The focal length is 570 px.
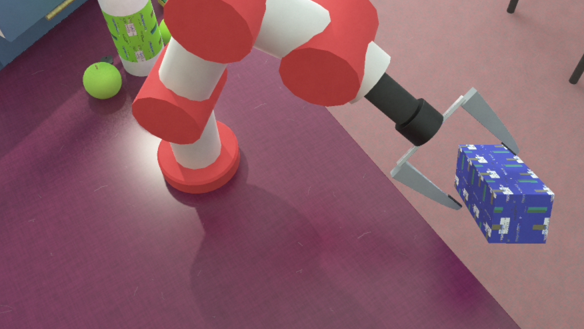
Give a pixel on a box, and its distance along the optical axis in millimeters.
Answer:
(503, 195), 733 millimeters

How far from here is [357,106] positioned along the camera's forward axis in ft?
6.37

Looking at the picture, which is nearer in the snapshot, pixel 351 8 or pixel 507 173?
pixel 351 8

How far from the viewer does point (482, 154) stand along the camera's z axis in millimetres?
865

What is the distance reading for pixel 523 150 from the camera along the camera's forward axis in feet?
6.00

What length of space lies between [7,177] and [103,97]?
21.9cm

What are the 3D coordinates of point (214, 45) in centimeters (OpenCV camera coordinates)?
(-9.0, -13.7, 66.4)

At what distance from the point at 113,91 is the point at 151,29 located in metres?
0.14

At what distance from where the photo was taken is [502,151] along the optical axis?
0.88 meters

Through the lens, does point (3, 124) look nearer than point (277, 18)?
No

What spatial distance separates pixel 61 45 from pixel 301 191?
60.9 cm

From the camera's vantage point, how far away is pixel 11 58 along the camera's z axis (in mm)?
1143

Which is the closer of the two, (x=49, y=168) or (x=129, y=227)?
(x=129, y=227)

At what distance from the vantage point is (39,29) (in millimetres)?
1167

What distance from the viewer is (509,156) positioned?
2.811 feet

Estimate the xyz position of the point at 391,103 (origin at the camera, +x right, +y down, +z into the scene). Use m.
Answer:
(0.132, -0.081, 0.765)

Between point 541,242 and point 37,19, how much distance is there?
35.74 inches

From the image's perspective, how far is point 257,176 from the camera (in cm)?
99.7
